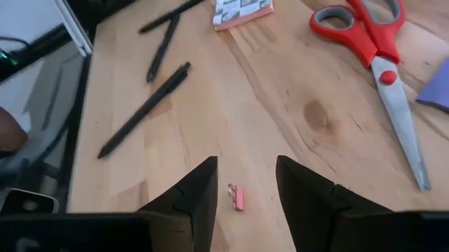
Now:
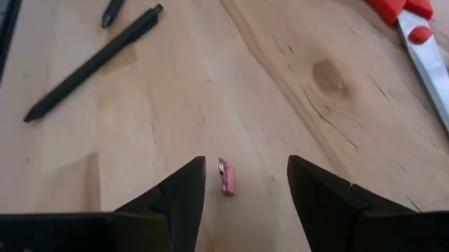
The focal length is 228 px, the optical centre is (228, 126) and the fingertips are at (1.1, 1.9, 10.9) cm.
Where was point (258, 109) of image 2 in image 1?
[261, 143]
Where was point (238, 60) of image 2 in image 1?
[247, 103]
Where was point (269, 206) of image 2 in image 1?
[268, 218]
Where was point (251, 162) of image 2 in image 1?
[255, 185]
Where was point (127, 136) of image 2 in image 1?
[166, 167]
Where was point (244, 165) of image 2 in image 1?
[250, 188]
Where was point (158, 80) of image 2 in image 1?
[188, 124]
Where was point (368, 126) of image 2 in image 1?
[346, 155]
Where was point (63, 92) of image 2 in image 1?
[121, 135]
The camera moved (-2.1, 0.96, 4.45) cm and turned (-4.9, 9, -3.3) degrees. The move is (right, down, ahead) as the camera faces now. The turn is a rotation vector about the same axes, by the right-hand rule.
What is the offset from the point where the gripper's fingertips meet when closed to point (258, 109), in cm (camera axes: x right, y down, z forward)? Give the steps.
Match in image 1: (261, 143)
Lens distortion: small
Without the rotation = (261, 143) rotated by (4.9, -9, 3.3) degrees = (224, 124)
Disparity in x = 224 - 258 = -34 px
Pixels from centre = 224 - 228 = -4 px
Depth = (focal length * move right - pixels from centre * move ahead) / disparity = (228 * (-2.1) - (-4) * 4.45) / (-34) = (-478.8 - (-17.8)) / (-34) = -461 / (-34) = 13.6 cm
Right of the camera = (x - centre x) * depth / focal length = (258 - 228) * 13.6 / 228 = 1.8 cm
Down from the camera = (y - centre y) * depth / focal length = (109 - 126) * 13.6 / 228 = -1.0 cm
Offset = (right, down, depth) - fingertips = (1.8, -1.0, 13.6) - (1.1, 1.9, 10.9) = (0.7, -2.9, 2.7) cm
Between the fingers? no
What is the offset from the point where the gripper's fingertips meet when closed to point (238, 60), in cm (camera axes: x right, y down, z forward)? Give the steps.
Match in image 1: (247, 103)
Lens distortion: small
Without the rotation = (247, 103) rotated by (4.9, -9, 3.3) degrees = (213, 83)
Disparity in x = 213 - 238 = -25 px
Pixels from centre = 213 - 228 = -15 px
Depth = (focal length * move right - pixels from centre * move ahead) / disparity = (228 * (-2.1) - (-15) * 4.45) / (-25) = (-478.8 - (-66.75)) / (-25) = -412.05 / (-25) = 16.5 cm
Right of the camera = (x - centre x) * depth / focal length = (238 - 228) * 16.5 / 228 = 0.7 cm
Down from the camera = (y - centre y) * depth / focal length = (60 - 126) * 16.5 / 228 = -4.8 cm
Offset = (right, down, depth) - fingertips = (0.7, -4.8, 16.5) - (1.1, 1.9, 10.9) = (-0.4, -6.7, 5.6) cm
Between the fingers? no
